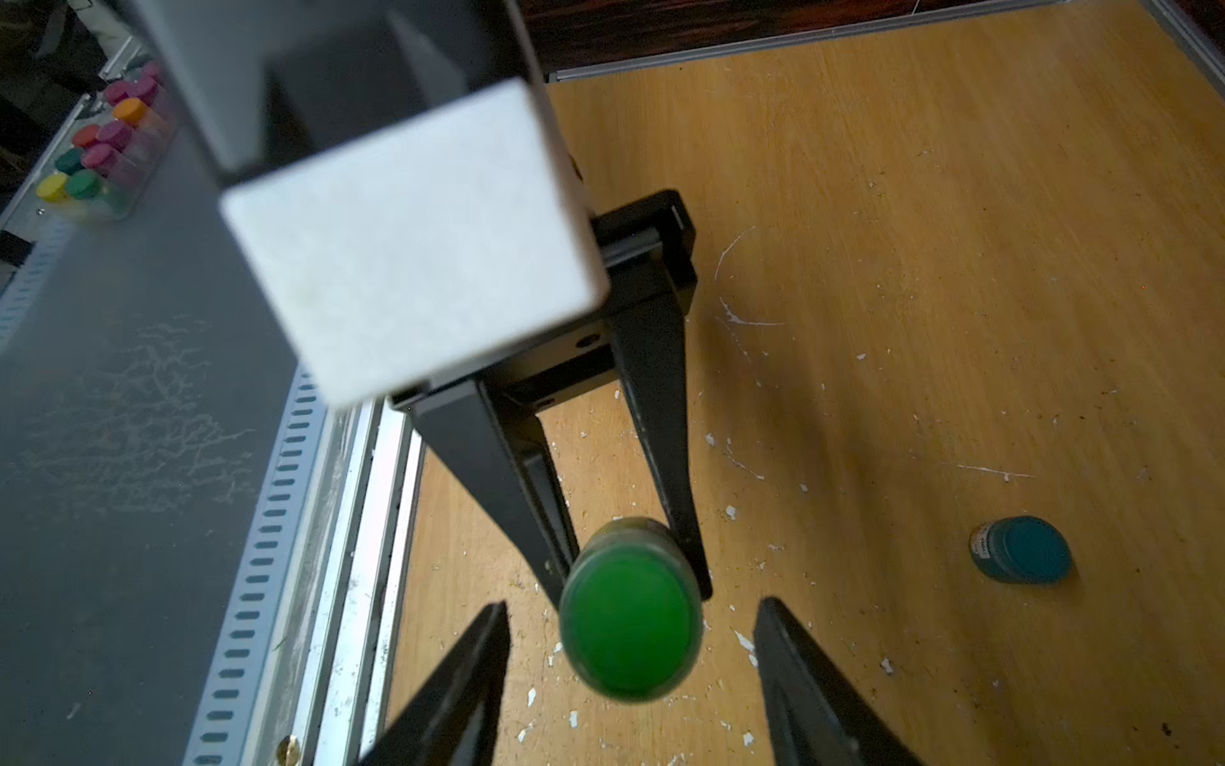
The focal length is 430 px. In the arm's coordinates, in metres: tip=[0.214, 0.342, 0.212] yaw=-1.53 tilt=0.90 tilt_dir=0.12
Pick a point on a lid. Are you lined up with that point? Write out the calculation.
Lid: pixel (630, 626)
Where the gripper would land if it went straight down: (622, 624)
Offset right in the picture ≈ 0.002 m
Offset up in the picture ≈ 0.000 m
Picture right, in the arm's axes = (cos(yaw), sin(yaw)) = (cos(-1.53), sin(-1.53)) = (0.041, -0.999)
Picture up, in the arm's axes = (-sin(yaw), cos(yaw)) = (0.999, 0.041)
Move = offset right * picture right + offset up * picture up = 0.002 * (0.041, -0.999) + 0.000 * (0.999, 0.041) = (0.000, -0.002) m
Goal = tip + move = (0.214, 0.342) + (0.000, -0.002) = (0.214, 0.340) m
Length of the move = sqrt(0.000^2 + (-0.002)^2) = 0.002 m
Lined up (within 0.02 m)? 0.002 < 0.02, so yes
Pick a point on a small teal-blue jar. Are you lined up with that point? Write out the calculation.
Small teal-blue jar: pixel (1021, 551)
Where the gripper would land if it went straight down: (622, 624)
Offset right in the picture ≈ 0.204 m
Offset up in the picture ≈ 0.028 m
Picture right, in the arm's axes = (cos(yaw), sin(yaw)) = (cos(-1.53), sin(-1.53)) = (0.041, -0.999)
Picture up, in the arm's axes = (-sin(yaw), cos(yaw)) = (0.999, 0.041)
Move = offset right * picture right + offset up * picture up = 0.204 * (0.041, -0.999) + 0.028 * (0.999, 0.041) = (0.036, -0.203) m
Goal = tip + move = (0.214, 0.342) + (0.036, -0.203) = (0.250, 0.139) m
Length of the move = sqrt(0.036^2 + (-0.203)^2) = 0.206 m
Lined up (within 0.02 m)? 0.206 >= 0.02, so no
